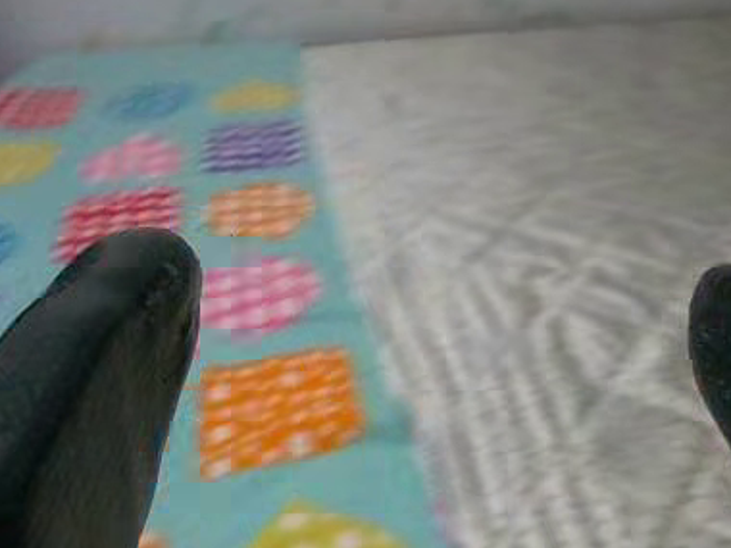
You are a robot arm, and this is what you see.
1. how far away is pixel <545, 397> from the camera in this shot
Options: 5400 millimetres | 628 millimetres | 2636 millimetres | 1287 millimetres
628 millimetres
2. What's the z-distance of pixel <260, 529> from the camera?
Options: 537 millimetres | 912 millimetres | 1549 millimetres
537 millimetres
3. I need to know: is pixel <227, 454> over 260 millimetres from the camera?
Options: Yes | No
Yes
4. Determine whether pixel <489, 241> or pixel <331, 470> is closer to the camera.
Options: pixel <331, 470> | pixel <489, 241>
pixel <331, 470>
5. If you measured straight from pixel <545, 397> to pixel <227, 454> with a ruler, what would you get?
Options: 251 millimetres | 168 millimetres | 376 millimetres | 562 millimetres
251 millimetres
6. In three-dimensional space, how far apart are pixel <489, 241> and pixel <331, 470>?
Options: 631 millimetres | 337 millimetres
337 millimetres
